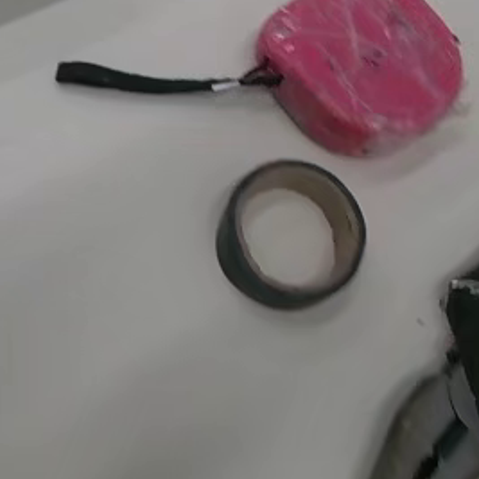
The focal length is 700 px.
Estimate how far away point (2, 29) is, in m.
0.209
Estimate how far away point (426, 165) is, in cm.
21.7
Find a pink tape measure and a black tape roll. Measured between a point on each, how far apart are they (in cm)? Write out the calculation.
Pink tape measure: at (359, 58), depth ≈ 21.1 cm
Black tape roll: at (298, 178), depth ≈ 20.5 cm
Gap across the image ≈ 4.2 cm
Depth gap = 21.1 − 20.5 = 0.6 cm
Straight-line distance = √(gap across the image² + depth gap²) = √(4.2² + 0.6²) = 4.2 cm
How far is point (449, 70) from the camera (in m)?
0.215
